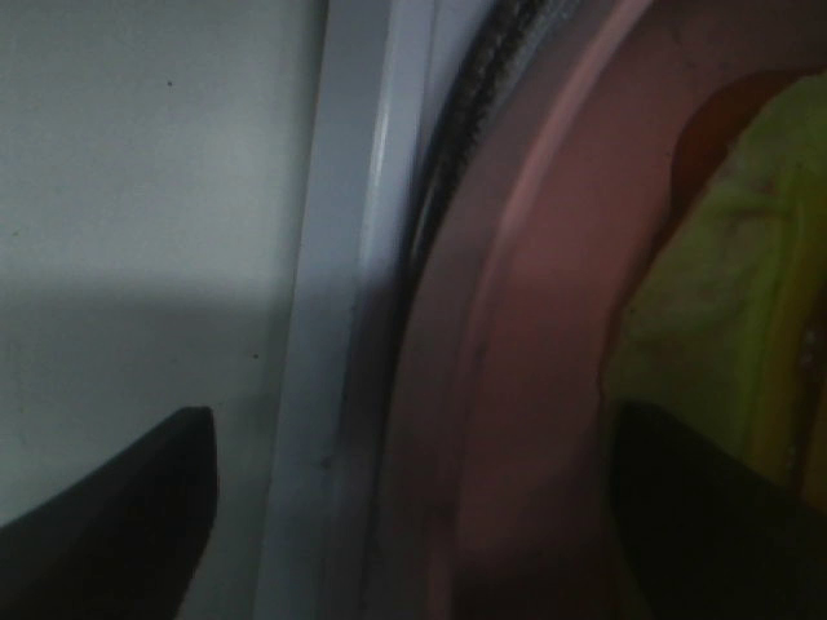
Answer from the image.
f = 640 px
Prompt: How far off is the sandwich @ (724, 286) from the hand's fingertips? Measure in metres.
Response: The gap is 0.064 metres.

